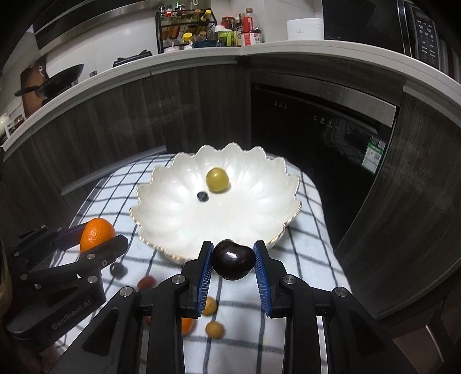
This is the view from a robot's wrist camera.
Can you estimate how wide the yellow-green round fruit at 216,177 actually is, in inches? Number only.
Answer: 1.8
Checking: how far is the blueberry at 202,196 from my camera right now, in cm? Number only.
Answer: 34.7
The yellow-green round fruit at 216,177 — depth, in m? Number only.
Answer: 0.350
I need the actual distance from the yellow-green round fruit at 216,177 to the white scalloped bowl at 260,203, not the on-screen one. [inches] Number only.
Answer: 3.9
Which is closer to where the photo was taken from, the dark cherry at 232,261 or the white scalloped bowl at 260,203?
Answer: dark cherry
